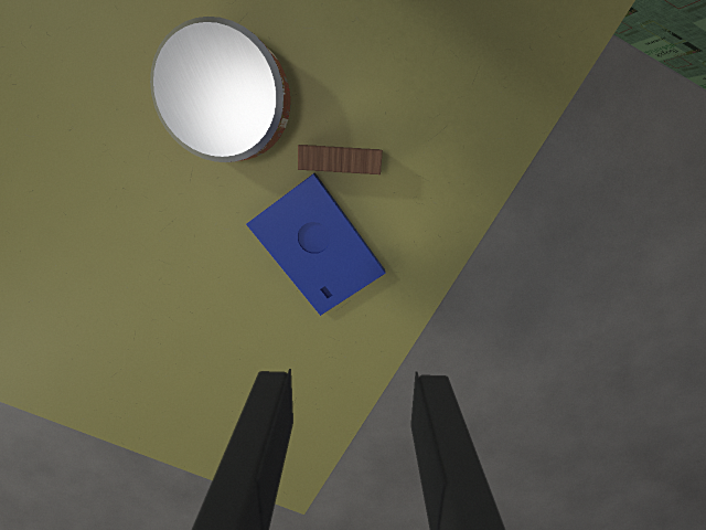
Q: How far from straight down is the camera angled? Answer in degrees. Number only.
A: 19
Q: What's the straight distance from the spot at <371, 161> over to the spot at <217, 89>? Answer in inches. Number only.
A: 4.2
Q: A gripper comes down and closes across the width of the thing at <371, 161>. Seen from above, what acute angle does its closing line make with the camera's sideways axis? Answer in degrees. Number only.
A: 89
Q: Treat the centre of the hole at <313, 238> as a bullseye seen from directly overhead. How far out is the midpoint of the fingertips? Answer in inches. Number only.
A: 1.3
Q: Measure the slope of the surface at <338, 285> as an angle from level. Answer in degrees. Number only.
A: 0
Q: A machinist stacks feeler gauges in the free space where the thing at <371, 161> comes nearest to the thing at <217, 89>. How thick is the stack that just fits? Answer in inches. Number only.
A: 0.6
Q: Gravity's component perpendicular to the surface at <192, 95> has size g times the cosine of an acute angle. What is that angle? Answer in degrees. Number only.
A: 0
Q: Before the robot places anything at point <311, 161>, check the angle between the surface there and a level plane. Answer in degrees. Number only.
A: 0
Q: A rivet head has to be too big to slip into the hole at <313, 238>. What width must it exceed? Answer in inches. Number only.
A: 1.0
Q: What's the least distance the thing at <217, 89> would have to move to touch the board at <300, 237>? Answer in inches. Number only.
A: 1.3
